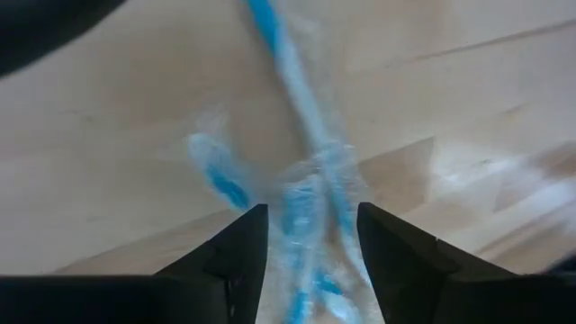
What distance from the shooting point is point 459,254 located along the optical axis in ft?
0.218

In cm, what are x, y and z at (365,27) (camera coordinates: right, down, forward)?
(3.0, -5.4, 11.5)

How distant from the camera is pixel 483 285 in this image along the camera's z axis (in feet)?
0.156

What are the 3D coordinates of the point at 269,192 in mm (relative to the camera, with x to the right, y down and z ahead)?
(-9, 12, 127)

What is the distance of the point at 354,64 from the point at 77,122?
0.329 feet

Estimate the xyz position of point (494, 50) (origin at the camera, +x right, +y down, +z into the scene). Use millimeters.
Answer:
(107, -60, 151)

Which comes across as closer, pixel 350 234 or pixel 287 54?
pixel 287 54

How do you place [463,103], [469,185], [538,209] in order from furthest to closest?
1. [538,209]
2. [469,185]
3. [463,103]

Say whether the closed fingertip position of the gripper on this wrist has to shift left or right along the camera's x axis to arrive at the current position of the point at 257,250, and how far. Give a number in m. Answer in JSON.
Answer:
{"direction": "left", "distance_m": 0.019}

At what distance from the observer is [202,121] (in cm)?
10.3

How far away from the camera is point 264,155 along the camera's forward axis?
11.9cm

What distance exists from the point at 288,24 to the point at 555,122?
0.222m

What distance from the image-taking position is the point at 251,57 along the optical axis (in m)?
0.101

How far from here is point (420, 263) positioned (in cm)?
6.5

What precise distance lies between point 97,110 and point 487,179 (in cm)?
22.9

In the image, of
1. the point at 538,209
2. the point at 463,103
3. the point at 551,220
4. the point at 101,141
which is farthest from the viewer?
the point at 551,220

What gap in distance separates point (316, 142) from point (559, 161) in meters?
0.238

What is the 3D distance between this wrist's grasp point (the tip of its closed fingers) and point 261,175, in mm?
29

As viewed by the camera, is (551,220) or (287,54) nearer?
(287,54)

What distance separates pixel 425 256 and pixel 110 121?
0.097 m

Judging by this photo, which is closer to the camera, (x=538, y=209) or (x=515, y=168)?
(x=515, y=168)

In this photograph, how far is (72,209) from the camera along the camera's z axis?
97 millimetres

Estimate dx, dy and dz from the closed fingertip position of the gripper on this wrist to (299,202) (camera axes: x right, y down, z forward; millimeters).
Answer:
(-6, -2, 27)

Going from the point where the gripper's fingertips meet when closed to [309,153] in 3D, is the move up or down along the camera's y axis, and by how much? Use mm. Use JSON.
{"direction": "up", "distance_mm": 24}

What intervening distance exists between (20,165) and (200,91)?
0.189 feet

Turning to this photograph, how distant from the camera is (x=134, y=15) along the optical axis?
83mm

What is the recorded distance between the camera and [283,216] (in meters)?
0.136
